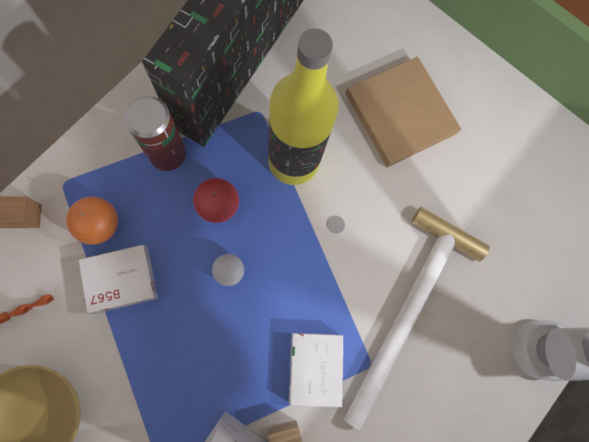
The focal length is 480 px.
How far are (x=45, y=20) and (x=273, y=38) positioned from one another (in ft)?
1.236

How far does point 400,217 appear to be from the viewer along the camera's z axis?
70.3 centimetres

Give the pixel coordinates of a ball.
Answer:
(228, 269)

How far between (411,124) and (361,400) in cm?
39.4

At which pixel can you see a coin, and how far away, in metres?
(336, 225), 0.692 metres

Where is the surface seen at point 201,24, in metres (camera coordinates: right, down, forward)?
(-0.104, -0.220, 0.540)

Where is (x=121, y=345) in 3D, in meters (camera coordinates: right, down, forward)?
(-0.229, 0.166, 0.640)

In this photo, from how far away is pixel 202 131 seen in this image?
0.662 m

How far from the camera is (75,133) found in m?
0.698

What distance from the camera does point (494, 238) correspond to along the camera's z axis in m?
0.705

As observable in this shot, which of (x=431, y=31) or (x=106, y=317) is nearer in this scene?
(x=106, y=317)

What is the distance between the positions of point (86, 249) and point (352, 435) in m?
0.437

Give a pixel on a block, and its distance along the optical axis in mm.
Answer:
(19, 212), 624 mm

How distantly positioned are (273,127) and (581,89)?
1.591ft

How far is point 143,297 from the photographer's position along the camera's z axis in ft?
2.067

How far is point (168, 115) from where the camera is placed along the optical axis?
57.5cm

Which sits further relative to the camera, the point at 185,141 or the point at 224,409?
the point at 185,141

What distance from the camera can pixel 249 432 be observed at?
0.611 metres

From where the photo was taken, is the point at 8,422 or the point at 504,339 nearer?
the point at 8,422

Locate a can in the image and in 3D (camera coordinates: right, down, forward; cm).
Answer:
(155,132), at (-16.3, -10.3, 56.7)

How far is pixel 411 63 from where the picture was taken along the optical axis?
2.409ft
